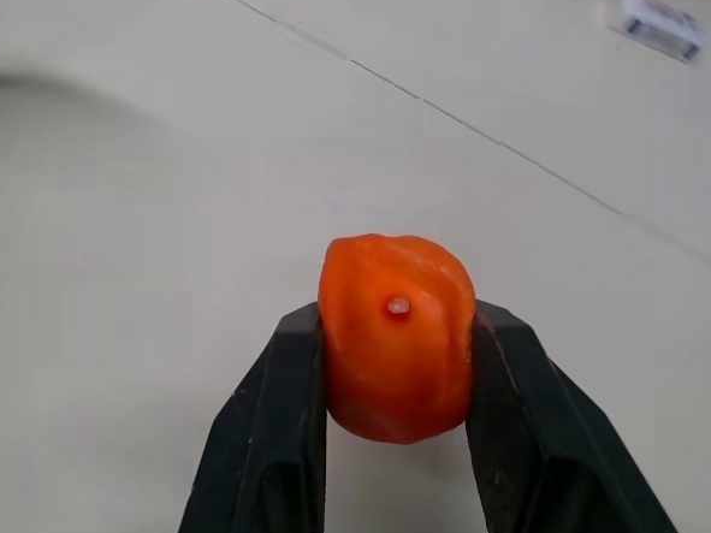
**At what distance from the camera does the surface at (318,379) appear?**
6.8 centimeters

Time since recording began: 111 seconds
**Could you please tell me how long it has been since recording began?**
111 seconds

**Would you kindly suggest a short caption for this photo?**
Gripper holding an orange object above a pale surface

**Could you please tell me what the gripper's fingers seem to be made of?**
Dark plastic or rubber

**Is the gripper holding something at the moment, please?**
Yes, there is something held between its two fingers.

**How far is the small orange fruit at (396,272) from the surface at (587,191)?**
17.9 centimeters

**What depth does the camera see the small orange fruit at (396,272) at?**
8.0 centimeters

